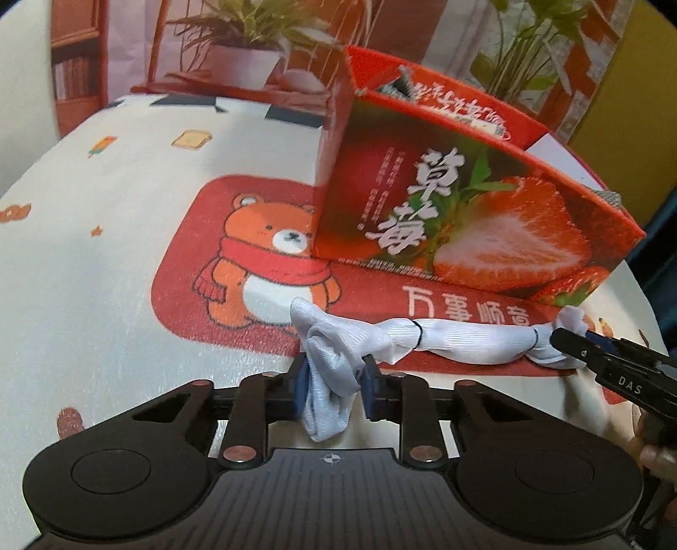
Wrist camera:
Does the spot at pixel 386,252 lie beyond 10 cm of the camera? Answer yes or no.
Yes
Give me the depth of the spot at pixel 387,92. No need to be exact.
18 cm
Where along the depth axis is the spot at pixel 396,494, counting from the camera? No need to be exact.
5 cm
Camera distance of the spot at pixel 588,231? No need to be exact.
20 cm
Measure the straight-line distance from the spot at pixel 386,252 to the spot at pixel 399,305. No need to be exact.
4 cm
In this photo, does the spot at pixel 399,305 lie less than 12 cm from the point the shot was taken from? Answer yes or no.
No
